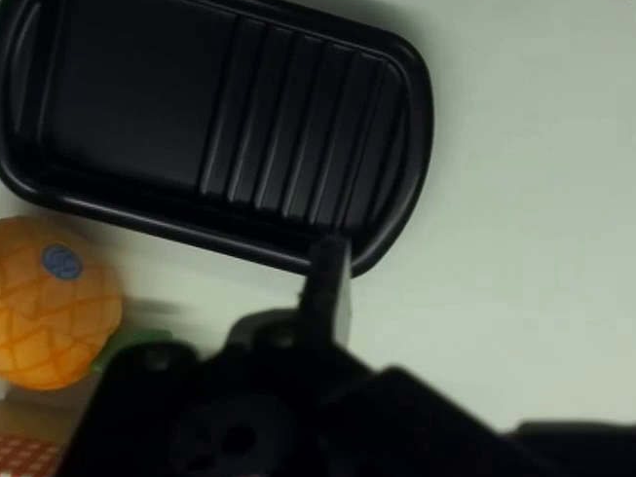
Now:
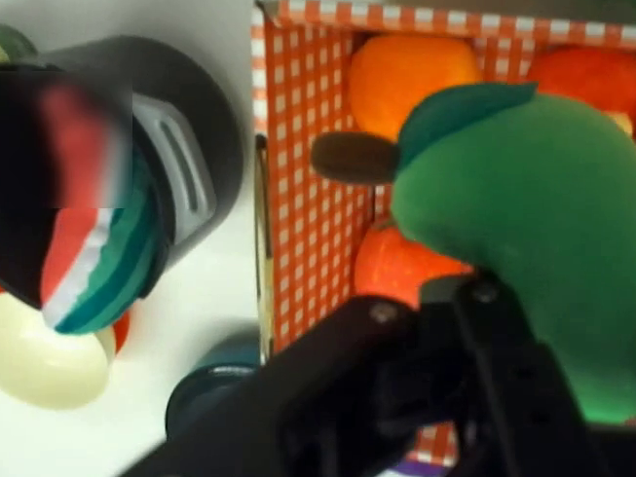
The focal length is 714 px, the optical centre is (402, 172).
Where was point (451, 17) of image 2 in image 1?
out of view
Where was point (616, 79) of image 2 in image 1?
hidden
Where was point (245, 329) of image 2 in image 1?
out of view
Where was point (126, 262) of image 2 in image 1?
out of view
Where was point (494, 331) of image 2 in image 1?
on the gripper
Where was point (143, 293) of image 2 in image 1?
out of view
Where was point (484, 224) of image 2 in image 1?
out of view
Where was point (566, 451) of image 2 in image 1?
on the gripper
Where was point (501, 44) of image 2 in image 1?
hidden
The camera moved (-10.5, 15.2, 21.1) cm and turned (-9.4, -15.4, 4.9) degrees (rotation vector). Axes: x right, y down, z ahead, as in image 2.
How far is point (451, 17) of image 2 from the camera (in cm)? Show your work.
Same point in image 1: out of view, so can't triangulate
Estimated depth ~ 22.2 cm
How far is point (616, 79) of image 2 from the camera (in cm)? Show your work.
Same point in image 1: hidden, so can't triangulate
Estimated depth ~ 27.8 cm
